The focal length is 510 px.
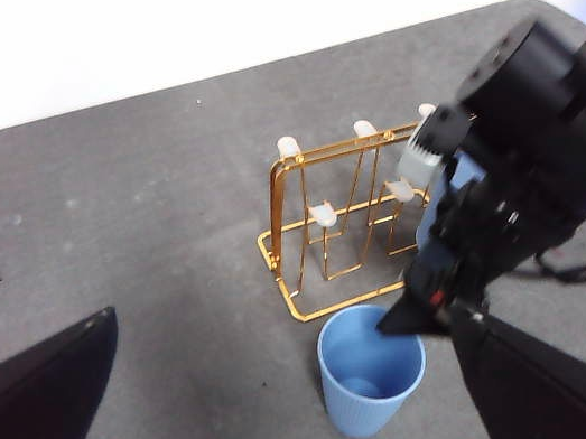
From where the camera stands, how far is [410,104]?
798 mm

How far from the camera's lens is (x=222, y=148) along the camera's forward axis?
0.728 metres

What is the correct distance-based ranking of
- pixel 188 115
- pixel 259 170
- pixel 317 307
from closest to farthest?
pixel 317 307 < pixel 259 170 < pixel 188 115

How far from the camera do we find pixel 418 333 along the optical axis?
0.406 m

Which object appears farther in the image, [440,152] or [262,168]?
[262,168]

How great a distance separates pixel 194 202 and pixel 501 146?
43.5cm

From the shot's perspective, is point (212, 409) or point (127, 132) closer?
point (212, 409)

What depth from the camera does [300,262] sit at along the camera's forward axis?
575mm

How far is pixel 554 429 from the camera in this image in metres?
0.093

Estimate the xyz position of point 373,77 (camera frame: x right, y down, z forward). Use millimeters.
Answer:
(134, -236, 847)

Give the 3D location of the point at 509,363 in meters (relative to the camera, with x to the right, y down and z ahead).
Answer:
(0.045, 0.030, 0.106)

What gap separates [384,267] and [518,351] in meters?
0.495

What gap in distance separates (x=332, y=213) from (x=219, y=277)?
187 mm

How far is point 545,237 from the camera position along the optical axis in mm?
315

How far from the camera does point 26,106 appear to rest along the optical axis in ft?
2.404

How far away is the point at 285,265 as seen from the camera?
0.591 m

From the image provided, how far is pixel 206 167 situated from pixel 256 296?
0.224 meters
